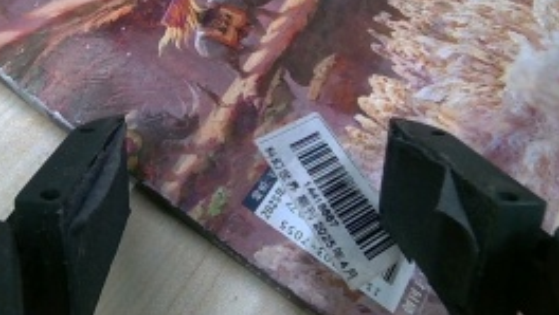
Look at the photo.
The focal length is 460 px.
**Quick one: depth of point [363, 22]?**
Roughly 14.4 centimetres.

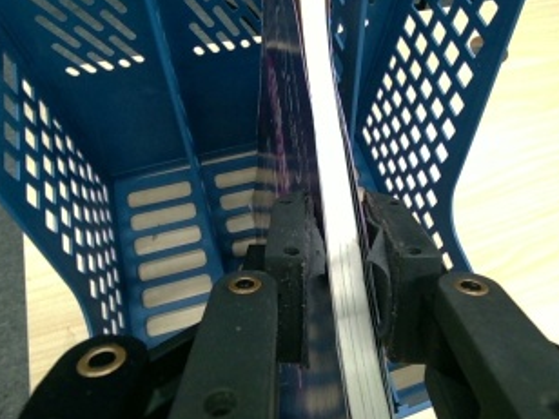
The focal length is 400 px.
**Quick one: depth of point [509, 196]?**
Roughly 39.5 centimetres.

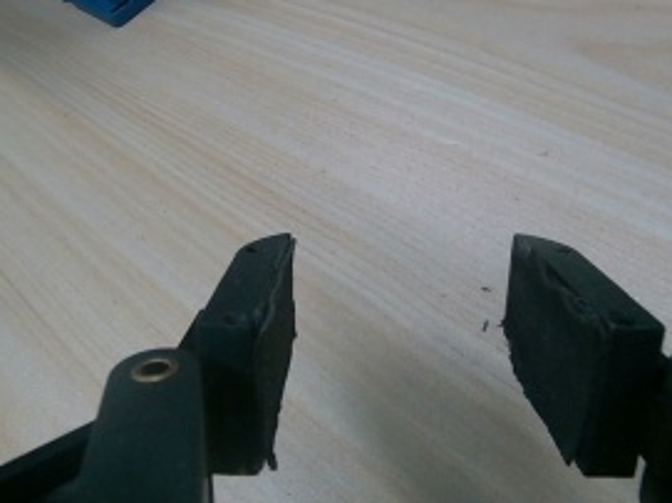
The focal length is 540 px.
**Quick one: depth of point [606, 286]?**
Roughly 7.4 centimetres.

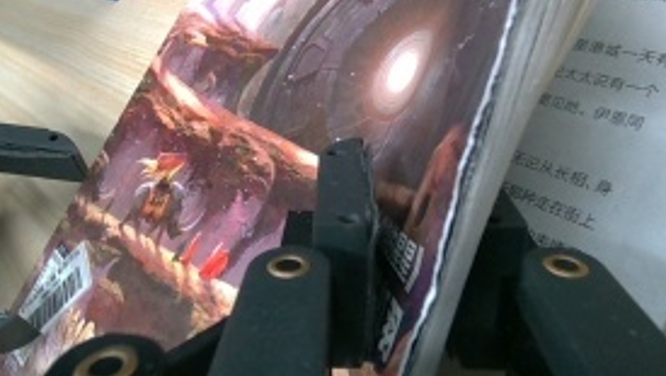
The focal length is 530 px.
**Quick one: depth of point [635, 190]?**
Roughly 9.9 centimetres.

